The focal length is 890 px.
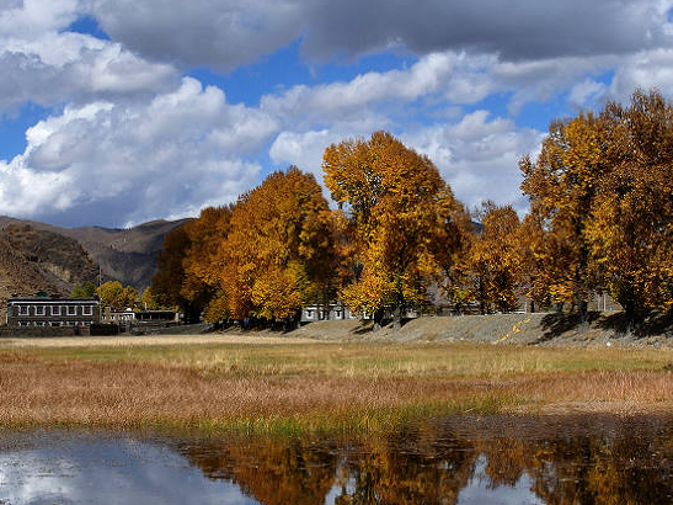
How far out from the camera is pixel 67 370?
137 ft

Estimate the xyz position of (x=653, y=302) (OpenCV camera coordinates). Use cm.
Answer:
(2035, 320, 5607)

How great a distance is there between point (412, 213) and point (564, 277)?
1862 centimetres

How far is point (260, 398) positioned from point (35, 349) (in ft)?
147

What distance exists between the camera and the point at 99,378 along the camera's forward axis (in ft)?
120

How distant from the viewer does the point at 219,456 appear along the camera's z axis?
1994cm

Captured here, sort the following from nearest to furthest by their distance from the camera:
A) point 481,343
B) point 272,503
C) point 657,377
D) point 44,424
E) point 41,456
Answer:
point 272,503 → point 41,456 → point 44,424 → point 657,377 → point 481,343

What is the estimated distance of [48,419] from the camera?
2561cm

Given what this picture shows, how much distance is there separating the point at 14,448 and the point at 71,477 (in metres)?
4.24

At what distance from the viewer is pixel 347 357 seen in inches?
1944

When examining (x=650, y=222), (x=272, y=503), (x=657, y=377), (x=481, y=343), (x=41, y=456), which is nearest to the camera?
(x=272, y=503)

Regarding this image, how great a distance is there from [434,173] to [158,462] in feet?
206

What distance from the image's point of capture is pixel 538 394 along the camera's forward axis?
29.1 meters

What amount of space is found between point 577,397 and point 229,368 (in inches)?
701

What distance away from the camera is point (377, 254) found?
259 ft

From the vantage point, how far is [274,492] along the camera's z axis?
16002mm

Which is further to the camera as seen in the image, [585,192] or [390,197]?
[390,197]

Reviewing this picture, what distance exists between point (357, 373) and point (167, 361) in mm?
14603

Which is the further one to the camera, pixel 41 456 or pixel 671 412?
pixel 671 412

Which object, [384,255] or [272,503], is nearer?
[272,503]

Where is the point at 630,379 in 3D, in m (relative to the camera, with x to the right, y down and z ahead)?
(10.68, 4.62, 31.85)

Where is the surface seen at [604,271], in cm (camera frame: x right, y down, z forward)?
(1882, 134, 6146)

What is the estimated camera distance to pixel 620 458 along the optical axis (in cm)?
1845
